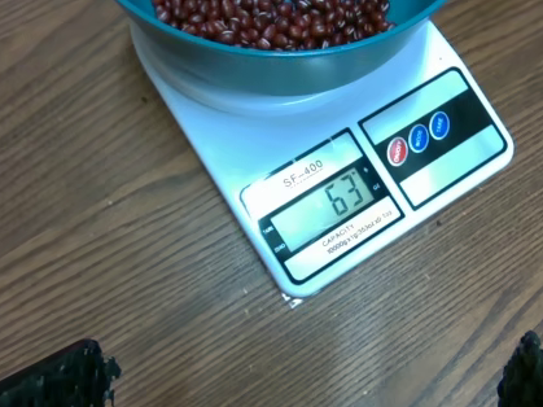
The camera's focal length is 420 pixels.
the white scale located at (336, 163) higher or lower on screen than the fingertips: higher
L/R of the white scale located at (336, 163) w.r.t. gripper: right
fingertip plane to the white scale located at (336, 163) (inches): 5.5
